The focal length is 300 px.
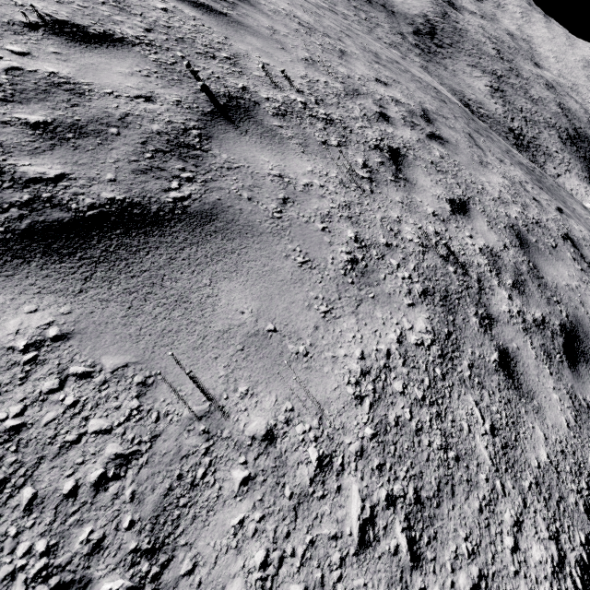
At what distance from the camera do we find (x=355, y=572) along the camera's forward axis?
110 cm

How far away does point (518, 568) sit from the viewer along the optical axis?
4.56 ft

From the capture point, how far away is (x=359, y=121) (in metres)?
3.90

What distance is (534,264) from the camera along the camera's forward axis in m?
3.80

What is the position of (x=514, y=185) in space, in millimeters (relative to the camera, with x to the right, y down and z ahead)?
(4641, -2306, 6227)

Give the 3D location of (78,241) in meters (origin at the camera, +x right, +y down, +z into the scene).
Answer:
(-0.98, -0.24, 1.34)

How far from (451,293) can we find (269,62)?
351 cm

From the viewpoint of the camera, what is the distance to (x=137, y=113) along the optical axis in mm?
2002

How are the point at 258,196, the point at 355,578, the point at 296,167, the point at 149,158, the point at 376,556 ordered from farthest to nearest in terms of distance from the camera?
the point at 296,167
the point at 258,196
the point at 149,158
the point at 376,556
the point at 355,578

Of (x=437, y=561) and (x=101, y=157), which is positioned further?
(x=101, y=157)

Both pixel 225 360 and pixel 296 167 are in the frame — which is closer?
pixel 225 360

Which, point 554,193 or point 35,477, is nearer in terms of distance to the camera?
point 35,477

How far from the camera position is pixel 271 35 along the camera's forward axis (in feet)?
14.6

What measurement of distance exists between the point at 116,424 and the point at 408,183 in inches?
141

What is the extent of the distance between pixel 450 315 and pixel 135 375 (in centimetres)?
219

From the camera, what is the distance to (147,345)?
1.23 m

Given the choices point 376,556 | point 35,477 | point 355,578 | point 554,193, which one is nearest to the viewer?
point 35,477

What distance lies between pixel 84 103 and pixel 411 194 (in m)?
3.02

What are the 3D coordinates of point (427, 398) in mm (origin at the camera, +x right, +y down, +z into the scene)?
(778, 610, 1734)

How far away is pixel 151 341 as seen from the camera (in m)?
1.24

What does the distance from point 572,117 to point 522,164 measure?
99.7 metres

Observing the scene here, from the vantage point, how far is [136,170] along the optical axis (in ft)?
5.66

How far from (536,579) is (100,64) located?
3.99 meters
